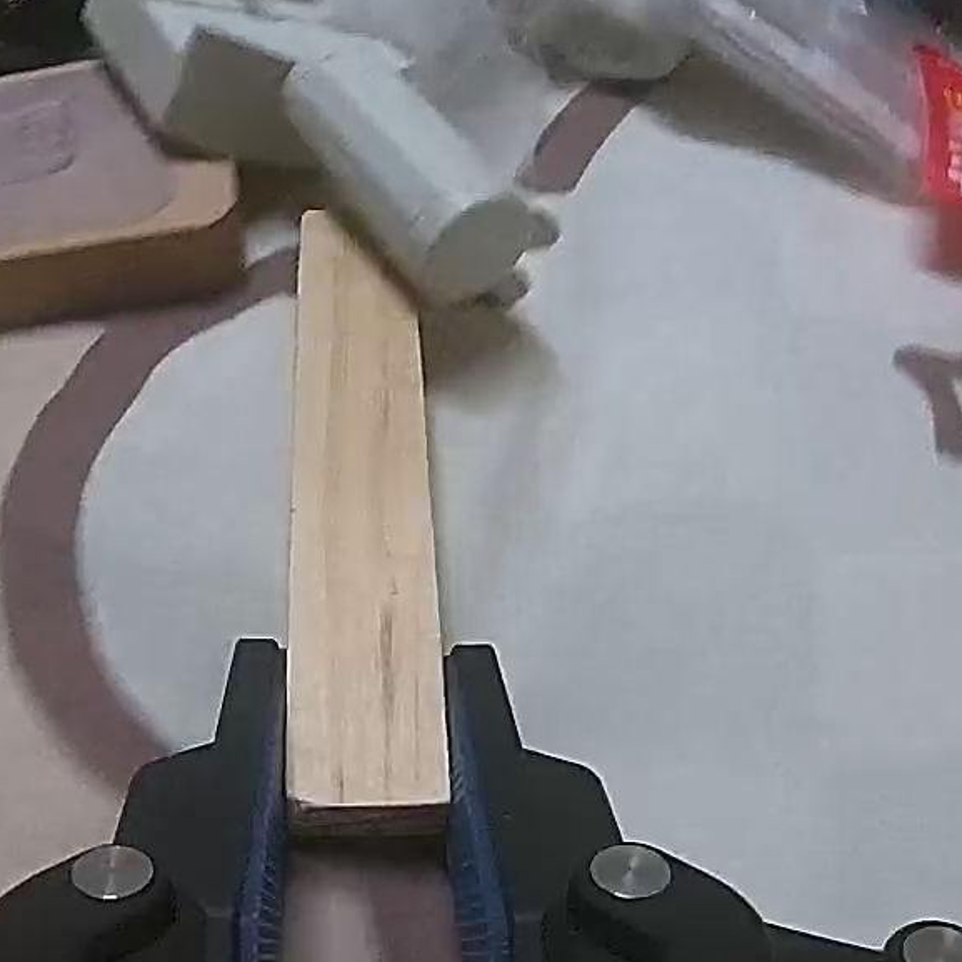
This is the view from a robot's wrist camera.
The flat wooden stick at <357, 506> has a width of 18 mm.
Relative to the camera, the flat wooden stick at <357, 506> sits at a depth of 126 mm.
